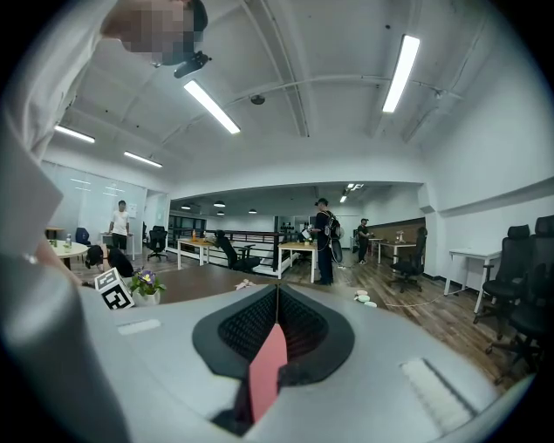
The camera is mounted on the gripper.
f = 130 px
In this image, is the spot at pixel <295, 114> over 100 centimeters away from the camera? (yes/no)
yes
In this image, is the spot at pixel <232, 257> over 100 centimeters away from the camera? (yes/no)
yes
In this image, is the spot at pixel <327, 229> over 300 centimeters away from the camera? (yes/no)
no
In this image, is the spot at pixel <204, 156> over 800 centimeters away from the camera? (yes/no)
no
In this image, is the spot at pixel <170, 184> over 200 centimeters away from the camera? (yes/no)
yes
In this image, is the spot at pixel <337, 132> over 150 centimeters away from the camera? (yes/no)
yes
